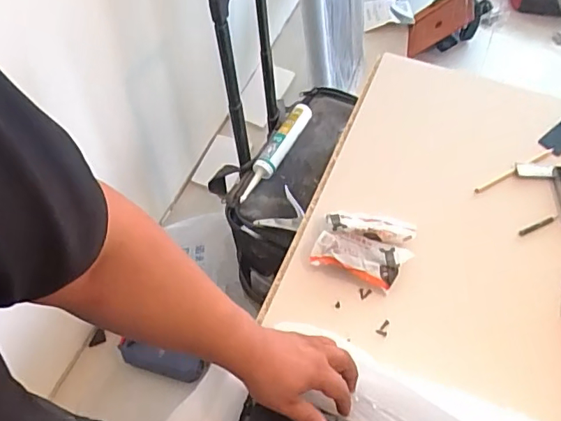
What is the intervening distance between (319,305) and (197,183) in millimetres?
1099

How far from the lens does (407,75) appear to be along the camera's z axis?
0.954m

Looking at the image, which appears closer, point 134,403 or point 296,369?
point 296,369

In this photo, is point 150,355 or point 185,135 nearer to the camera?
point 150,355

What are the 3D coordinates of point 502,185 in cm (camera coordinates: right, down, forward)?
(36.1, -4.1, 85.2)

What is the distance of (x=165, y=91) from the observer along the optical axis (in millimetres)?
1477

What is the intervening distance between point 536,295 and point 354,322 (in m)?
0.266

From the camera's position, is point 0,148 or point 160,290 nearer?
point 0,148

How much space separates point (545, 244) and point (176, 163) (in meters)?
1.202

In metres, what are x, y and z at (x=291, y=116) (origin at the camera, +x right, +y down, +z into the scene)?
(0.027, -0.241, 1.324)

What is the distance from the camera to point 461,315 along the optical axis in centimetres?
71.1

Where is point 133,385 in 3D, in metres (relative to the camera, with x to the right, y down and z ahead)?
(-0.401, 0.477, 1.375)

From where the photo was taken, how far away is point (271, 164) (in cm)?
124.5

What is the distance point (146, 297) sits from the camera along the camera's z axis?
1.329 ft

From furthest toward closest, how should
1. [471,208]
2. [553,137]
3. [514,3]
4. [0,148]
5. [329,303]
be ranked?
1. [514,3]
2. [553,137]
3. [471,208]
4. [329,303]
5. [0,148]

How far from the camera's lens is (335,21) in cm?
176.1

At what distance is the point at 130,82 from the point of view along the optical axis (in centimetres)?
135.7

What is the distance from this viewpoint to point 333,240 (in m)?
0.737

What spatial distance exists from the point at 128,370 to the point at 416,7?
221.7 centimetres

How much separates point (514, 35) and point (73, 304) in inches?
106.89

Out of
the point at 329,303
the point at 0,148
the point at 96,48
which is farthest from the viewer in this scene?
the point at 96,48

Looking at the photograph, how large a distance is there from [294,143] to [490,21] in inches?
68.36

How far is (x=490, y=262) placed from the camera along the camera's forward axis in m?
0.758
